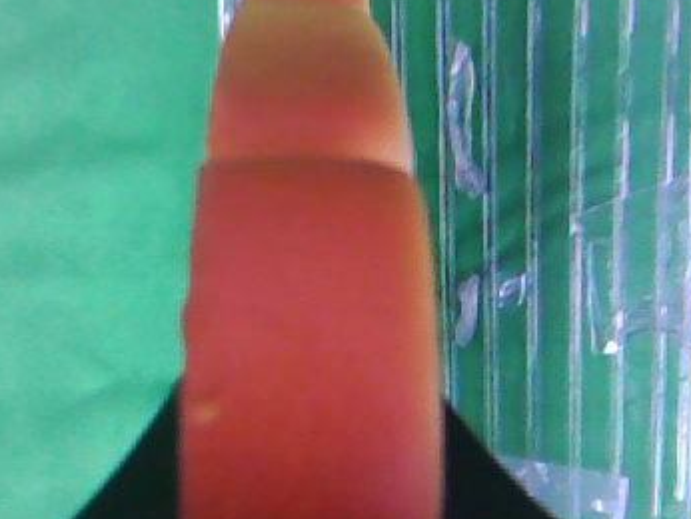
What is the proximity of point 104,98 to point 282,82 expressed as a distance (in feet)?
0.57

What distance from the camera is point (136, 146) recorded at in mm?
247

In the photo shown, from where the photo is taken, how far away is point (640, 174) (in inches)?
9.98

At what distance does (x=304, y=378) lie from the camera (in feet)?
0.22

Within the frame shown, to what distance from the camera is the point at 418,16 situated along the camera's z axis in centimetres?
23.8

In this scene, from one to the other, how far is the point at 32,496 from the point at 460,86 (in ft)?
0.53

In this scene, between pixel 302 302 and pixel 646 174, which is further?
pixel 646 174

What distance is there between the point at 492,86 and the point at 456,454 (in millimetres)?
163

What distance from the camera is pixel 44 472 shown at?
276mm

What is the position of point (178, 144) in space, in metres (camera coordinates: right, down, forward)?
(-0.042, -0.029, 0.247)

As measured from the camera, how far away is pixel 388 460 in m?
0.07

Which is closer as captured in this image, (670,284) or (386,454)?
(386,454)

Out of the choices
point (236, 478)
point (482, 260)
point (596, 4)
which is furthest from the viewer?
point (482, 260)

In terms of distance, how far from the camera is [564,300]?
0.26 metres

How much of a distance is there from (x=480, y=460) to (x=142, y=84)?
17.1 centimetres

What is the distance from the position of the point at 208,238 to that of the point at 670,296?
0.706ft

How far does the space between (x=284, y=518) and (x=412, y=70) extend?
0.19 metres

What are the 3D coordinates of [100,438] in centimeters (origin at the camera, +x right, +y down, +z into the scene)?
(-6.7, 4.9, 27.3)

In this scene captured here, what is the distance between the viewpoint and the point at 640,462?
27.9cm

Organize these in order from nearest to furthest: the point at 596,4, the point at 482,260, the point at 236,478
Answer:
the point at 236,478, the point at 596,4, the point at 482,260

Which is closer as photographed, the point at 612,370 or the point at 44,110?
the point at 44,110

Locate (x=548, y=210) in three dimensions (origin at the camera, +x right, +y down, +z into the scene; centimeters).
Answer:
(5.2, -1.3, 25.6)

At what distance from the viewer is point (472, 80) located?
24.4 cm
